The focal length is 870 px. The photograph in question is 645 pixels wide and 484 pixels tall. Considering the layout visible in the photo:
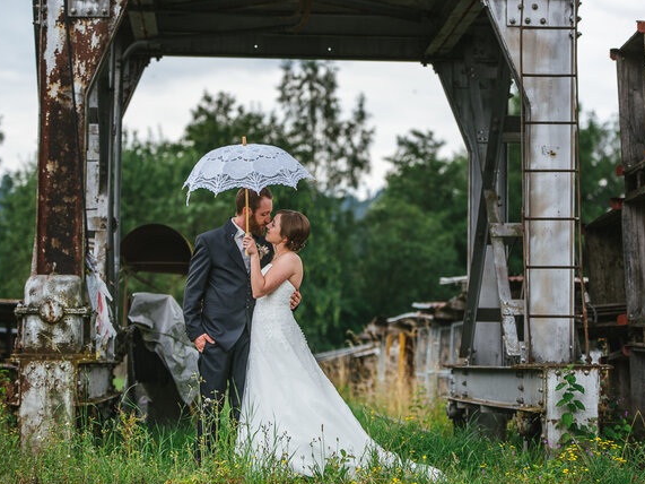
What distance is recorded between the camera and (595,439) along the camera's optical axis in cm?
693

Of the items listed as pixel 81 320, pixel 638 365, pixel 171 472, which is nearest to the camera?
pixel 171 472

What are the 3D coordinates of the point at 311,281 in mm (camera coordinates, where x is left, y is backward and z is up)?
(522, -40436, -1810)

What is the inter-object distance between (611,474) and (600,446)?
0.71 m

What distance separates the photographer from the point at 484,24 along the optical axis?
33.6 ft

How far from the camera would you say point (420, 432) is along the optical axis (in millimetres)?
8470

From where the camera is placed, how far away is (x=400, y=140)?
6065cm

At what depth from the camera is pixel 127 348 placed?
1040 cm

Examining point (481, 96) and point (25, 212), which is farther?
point (25, 212)

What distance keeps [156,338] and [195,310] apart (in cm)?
406

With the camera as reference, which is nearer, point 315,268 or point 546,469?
point 546,469

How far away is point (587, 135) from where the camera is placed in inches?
2189

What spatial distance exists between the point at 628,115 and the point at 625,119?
5cm

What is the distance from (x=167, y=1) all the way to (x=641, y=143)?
214 inches

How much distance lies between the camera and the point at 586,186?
51.9 m

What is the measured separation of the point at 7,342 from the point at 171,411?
18.6 ft

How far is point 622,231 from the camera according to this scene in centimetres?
900

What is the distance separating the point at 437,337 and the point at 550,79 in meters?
18.6

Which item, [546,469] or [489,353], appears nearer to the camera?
[546,469]

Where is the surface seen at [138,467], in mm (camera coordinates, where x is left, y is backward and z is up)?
(1268, -6032, -1553)

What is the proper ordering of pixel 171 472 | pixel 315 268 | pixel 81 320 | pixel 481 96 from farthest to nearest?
1. pixel 315 268
2. pixel 481 96
3. pixel 81 320
4. pixel 171 472

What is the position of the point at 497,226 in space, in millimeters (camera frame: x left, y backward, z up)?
(-1801, -8913, 157)

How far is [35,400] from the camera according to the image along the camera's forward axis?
706 cm
